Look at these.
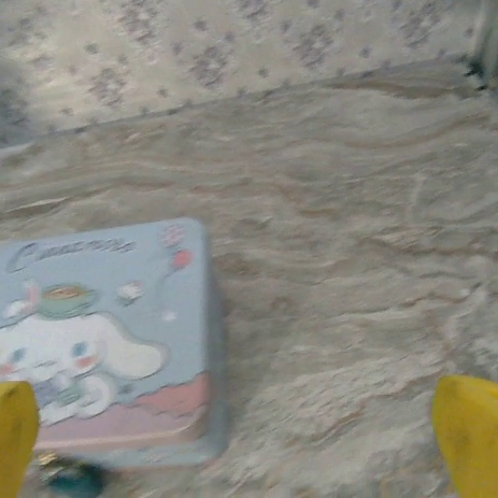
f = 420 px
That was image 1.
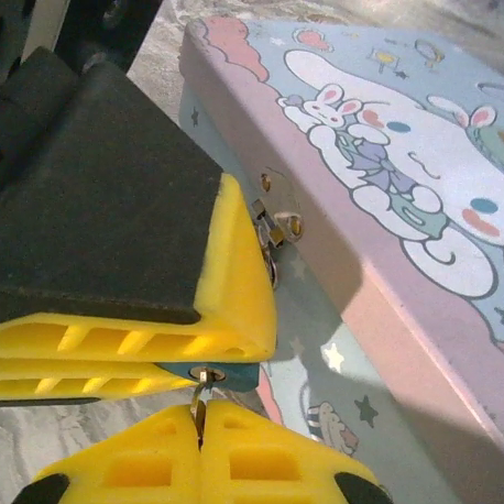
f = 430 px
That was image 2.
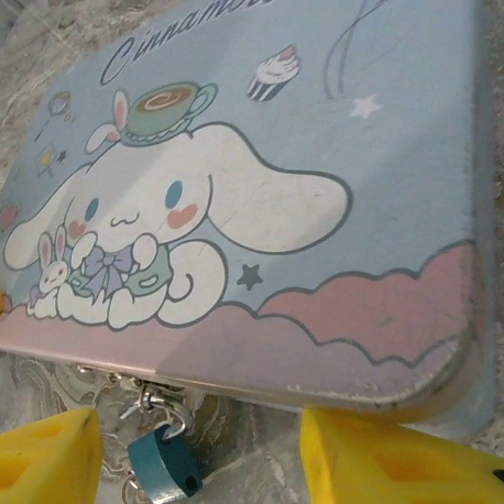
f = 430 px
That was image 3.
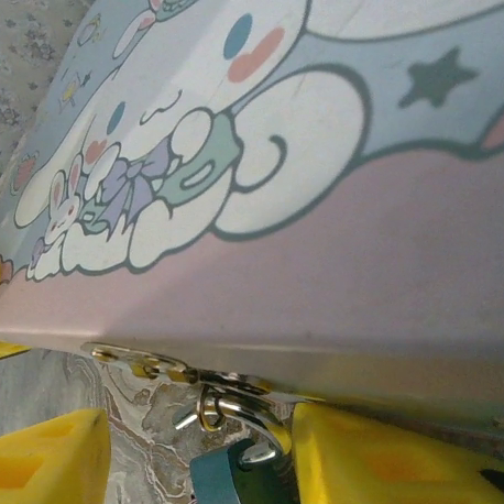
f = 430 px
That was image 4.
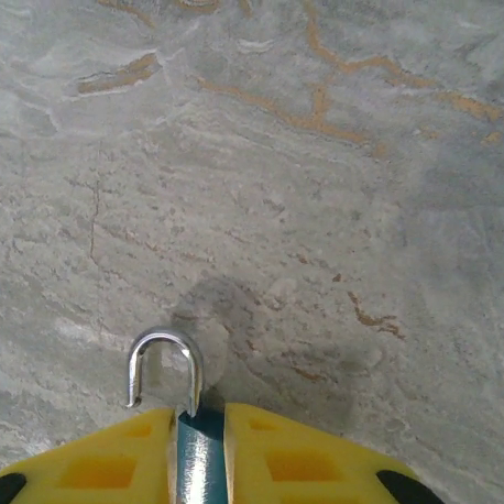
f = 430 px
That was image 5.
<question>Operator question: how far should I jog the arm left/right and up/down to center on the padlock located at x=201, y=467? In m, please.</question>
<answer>right 0.000, then down 0.022</answer>
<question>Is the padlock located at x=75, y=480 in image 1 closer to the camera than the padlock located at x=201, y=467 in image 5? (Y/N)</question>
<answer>N</answer>
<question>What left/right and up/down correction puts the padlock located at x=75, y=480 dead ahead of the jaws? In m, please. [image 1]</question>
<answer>left 0.083, then down 0.138</answer>
